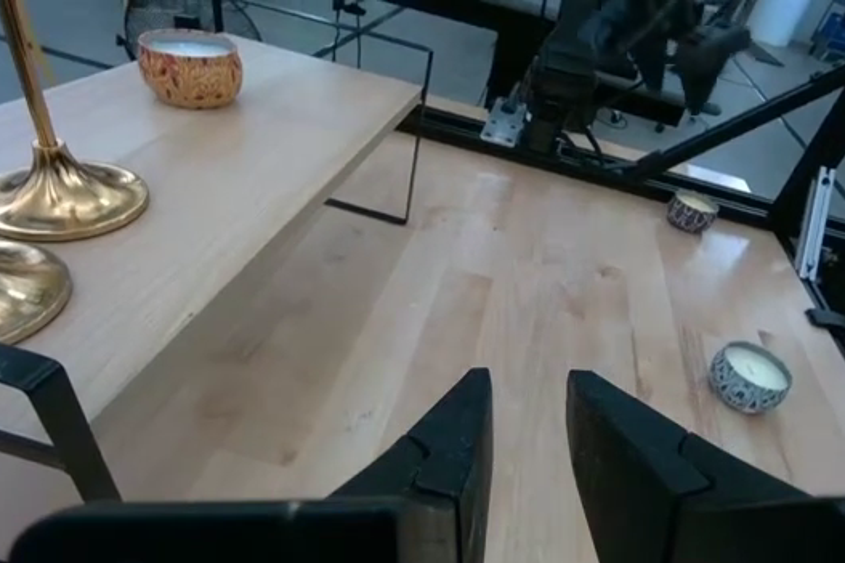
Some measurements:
- forward distance from the fingertips along the gripper's pointing direction to the shiny brass candlestick @ (x=64, y=199): 13.4cm
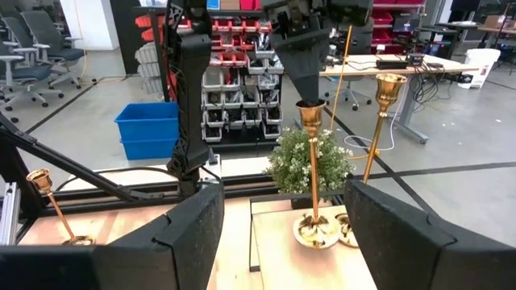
- forward distance from the fingertips along the gripper's pointing direction to the gold cup @ (x=316, y=229): 23.0cm
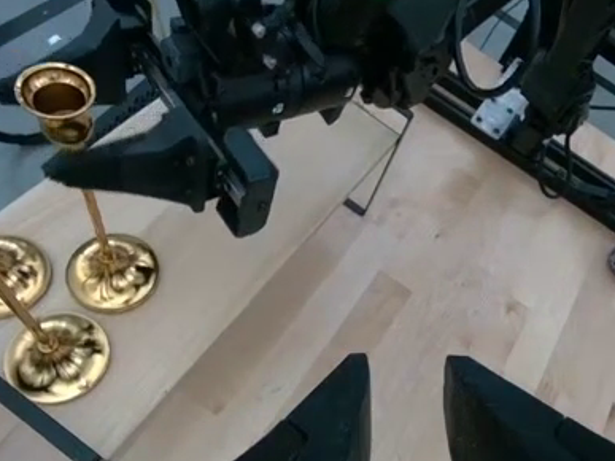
- forward distance from the fingertips along the gripper's pointing direction to the shiny brass candlestick @ (x=113, y=272): 26.7cm
